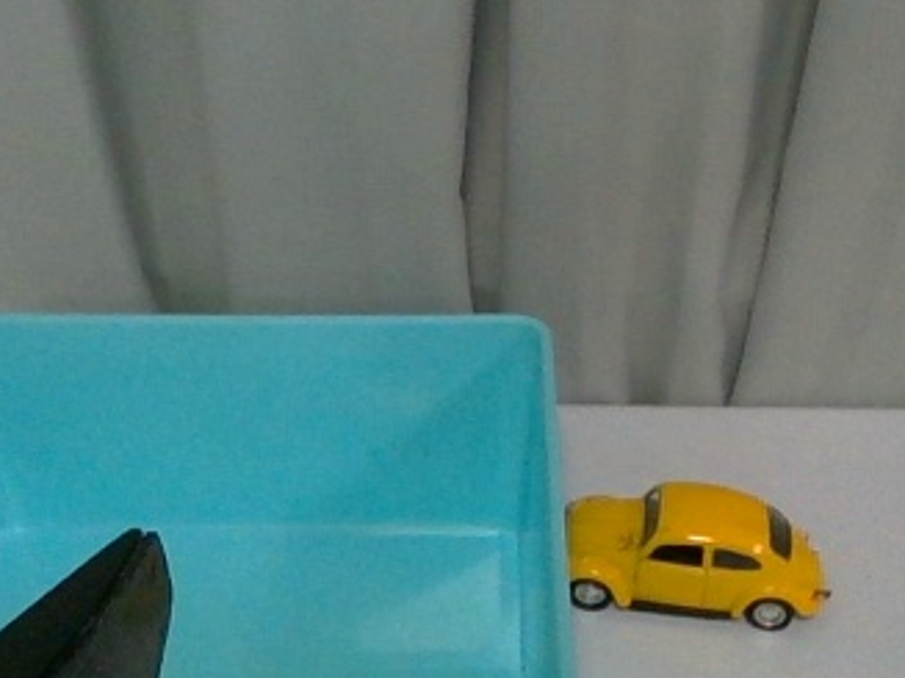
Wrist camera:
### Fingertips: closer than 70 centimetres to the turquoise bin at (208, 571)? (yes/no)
Yes

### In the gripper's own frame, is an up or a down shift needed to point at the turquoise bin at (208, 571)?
Down

